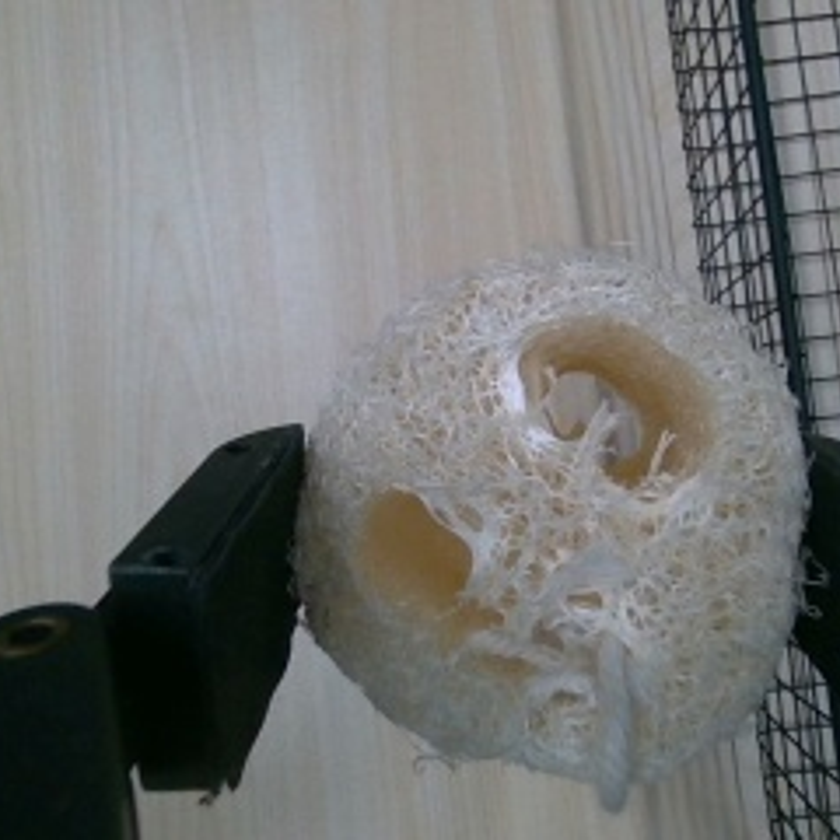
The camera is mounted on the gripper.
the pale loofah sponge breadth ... 5.7 centimeters
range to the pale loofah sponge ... 7.9 centimeters
